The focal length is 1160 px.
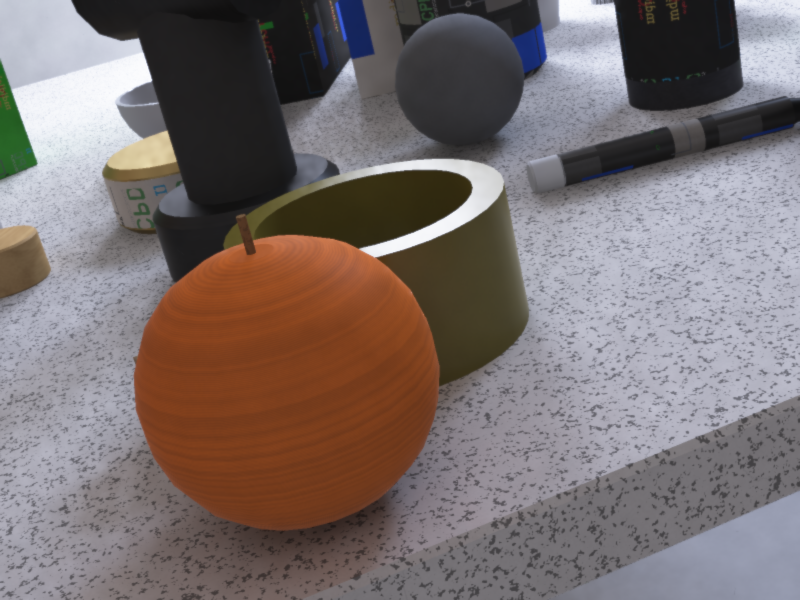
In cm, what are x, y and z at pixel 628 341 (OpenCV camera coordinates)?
(7.2, 1.3, 36.9)

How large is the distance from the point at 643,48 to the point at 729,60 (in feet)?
0.142

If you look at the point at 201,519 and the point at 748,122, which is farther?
the point at 748,122

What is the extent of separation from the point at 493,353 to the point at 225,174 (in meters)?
0.161

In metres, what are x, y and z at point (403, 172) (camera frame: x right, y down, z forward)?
(0.001, -0.047, 0.426)

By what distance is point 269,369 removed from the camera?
0.272m

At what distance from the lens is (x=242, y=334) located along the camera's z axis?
0.275 meters

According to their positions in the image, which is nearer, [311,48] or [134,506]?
[134,506]

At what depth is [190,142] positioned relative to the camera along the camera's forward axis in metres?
0.478

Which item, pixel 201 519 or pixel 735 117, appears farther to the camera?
pixel 735 117

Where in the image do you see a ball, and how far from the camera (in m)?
[459,79], 0.569 m

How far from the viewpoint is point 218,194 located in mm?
485

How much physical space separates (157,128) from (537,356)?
1.310 ft

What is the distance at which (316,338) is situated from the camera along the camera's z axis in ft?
0.900

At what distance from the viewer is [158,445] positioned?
0.290 m

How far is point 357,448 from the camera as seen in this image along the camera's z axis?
0.915ft

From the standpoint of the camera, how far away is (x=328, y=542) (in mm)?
304

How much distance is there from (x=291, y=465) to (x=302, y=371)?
0.023 meters
